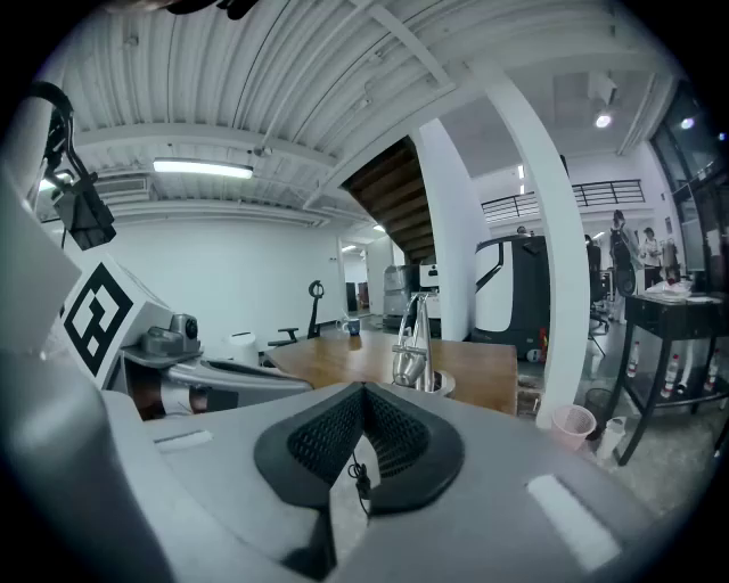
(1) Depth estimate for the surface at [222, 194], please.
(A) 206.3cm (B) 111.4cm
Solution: A
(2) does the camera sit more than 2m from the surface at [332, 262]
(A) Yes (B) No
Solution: A
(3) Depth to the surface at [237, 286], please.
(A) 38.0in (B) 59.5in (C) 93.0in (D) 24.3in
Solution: C
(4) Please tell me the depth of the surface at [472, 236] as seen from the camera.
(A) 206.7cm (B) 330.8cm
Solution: A
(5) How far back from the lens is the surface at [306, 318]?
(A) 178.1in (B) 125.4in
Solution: B
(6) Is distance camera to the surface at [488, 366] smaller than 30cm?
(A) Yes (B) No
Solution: B
